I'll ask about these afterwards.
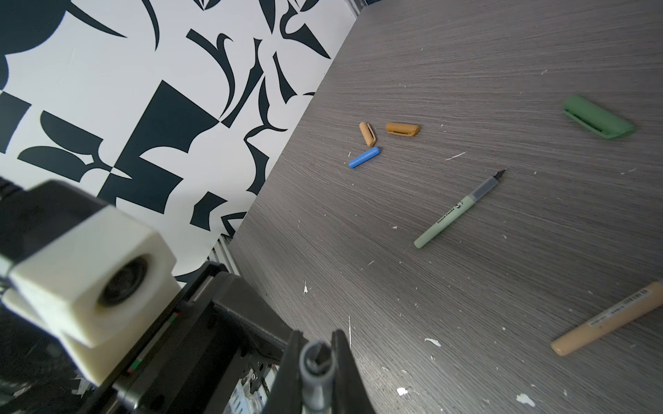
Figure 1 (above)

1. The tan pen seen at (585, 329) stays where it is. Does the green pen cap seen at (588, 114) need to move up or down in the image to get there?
down
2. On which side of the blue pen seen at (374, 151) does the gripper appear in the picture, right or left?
left
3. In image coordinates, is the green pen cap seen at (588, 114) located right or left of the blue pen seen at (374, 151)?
right
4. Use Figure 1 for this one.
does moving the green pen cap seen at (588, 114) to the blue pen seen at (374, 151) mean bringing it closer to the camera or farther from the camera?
farther
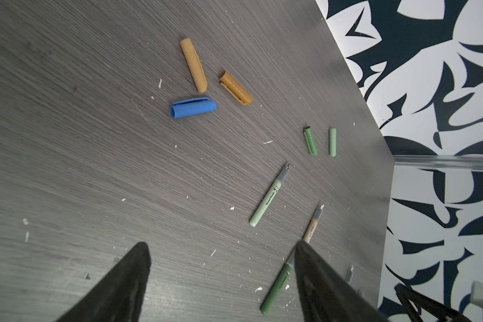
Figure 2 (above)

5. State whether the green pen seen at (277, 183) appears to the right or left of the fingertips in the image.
right
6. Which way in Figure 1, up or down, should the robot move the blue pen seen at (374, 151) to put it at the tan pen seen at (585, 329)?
down
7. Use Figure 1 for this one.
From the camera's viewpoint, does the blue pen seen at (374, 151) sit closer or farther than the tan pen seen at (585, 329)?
farther
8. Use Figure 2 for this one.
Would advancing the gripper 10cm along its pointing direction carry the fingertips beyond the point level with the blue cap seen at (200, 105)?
no
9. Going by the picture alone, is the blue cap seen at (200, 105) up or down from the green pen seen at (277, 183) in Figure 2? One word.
up
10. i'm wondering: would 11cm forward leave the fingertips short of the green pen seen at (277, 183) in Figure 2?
yes
